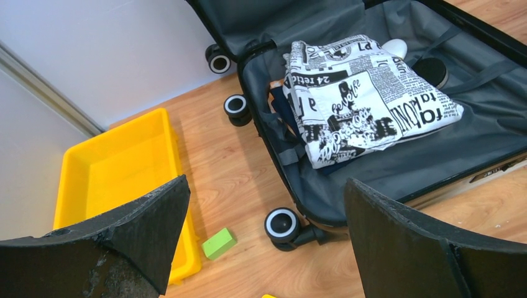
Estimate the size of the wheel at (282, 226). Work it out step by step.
Physical span ≈ 5.4 cm
Opposite edges: (276, 208), (288, 242)
Span in pixels = √((288 − 276)² + (242 − 208)²) = 36 px
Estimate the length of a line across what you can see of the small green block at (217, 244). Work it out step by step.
Physical span ≈ 5.1 cm
Opposite edges: (205, 254), (231, 235)
Span in pixels = √((231 − 205)² + (254 − 235)²) = 32 px
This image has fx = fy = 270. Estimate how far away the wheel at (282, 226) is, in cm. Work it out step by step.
Depth = focal length × physical span ÷ span in pixels = 270 × 5.4 ÷ 36 = 40.5 cm
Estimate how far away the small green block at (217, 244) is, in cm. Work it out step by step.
Depth = focal length × physical span ÷ span in pixels = 270 × 5.1 ÷ 32 = 43.0 cm
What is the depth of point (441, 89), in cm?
49.4
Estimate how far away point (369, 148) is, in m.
0.392
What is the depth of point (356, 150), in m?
0.394
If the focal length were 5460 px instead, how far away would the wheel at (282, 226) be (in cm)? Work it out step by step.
Depth = focal length × physical span ÷ span in pixels = 5460 × 5.4 ÷ 36 = 819.0 cm
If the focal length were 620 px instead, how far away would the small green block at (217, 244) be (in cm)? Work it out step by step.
Depth = focal length × physical span ÷ span in pixels = 620 × 5.1 ÷ 32 = 98.8 cm
